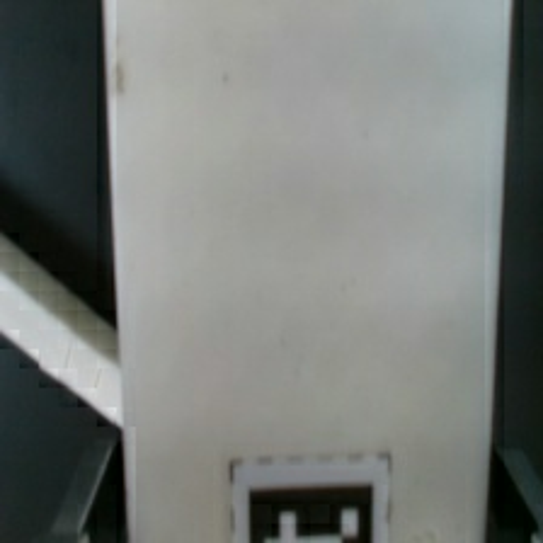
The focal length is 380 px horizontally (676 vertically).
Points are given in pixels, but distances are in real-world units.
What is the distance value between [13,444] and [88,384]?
0.271 ft

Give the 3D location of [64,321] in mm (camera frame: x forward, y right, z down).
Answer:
(240, -132, 19)

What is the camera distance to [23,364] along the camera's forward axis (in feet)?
0.883

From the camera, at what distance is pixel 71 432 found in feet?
0.907

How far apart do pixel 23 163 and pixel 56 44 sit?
0.050 m

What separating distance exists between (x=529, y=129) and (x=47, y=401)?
0.354 metres

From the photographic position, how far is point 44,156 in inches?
10.03

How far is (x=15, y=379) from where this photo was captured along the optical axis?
0.270 meters

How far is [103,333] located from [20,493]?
0.101 metres

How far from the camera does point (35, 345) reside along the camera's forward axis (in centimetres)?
23.7

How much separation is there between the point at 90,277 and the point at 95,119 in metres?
0.060

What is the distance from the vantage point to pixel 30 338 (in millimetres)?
236

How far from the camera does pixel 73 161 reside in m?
0.256

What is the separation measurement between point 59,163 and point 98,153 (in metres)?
0.026

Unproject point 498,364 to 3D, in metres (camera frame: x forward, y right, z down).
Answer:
(0.283, 0.164, 0.040)

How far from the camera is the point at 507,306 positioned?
10.96 inches

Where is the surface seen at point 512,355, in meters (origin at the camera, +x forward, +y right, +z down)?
(0.283, 0.174, 0.036)

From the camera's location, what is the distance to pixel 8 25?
24.4 cm
